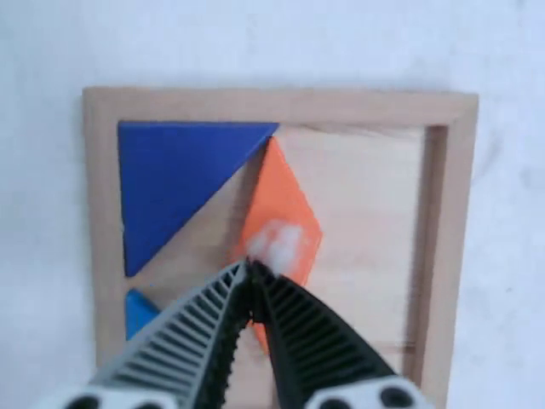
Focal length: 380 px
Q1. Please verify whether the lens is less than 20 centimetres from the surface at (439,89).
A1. Yep.

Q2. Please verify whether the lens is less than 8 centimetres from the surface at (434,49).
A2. Nope.

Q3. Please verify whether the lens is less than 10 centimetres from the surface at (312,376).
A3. Yep.

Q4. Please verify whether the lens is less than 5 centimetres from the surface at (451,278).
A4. Nope.

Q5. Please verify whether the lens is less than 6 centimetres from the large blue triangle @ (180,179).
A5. Nope.

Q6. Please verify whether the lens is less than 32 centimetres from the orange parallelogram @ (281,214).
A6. Yep.

